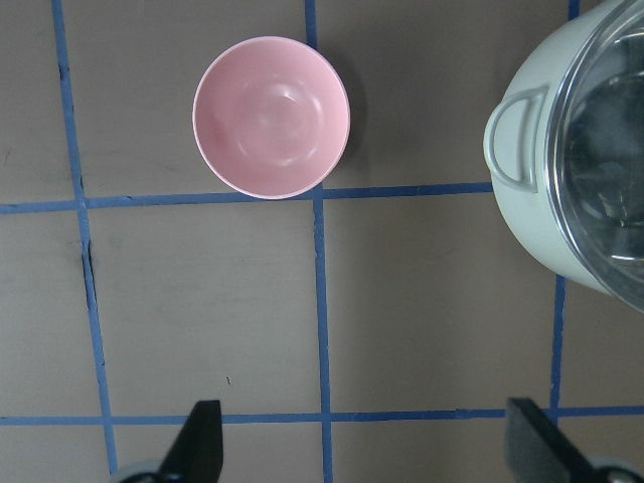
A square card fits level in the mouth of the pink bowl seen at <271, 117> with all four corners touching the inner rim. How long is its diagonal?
Roughly 4.9 inches.
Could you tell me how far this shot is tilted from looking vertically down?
Roughly 10 degrees.
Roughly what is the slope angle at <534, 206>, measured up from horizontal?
Roughly 87 degrees.
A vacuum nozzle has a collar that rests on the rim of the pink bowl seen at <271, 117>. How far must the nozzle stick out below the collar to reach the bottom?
Roughly 1.9 inches.
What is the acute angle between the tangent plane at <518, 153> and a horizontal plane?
Roughly 79 degrees.
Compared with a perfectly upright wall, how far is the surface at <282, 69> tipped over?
Roughly 32 degrees.
